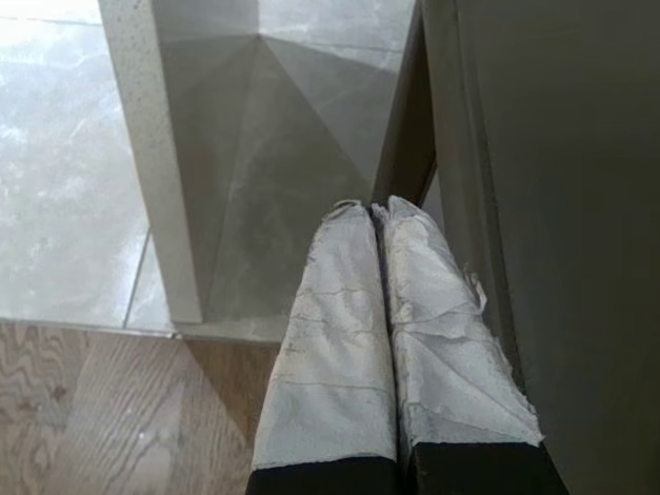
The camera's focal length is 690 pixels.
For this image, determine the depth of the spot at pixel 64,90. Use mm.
About 1137mm.

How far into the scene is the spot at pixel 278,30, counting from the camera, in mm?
About 1280mm.

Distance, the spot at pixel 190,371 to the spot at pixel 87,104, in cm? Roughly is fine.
About 52cm.

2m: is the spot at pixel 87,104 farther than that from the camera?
No.

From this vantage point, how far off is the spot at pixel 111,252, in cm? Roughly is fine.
About 95cm.

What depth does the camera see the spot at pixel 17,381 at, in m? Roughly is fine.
About 0.83m.

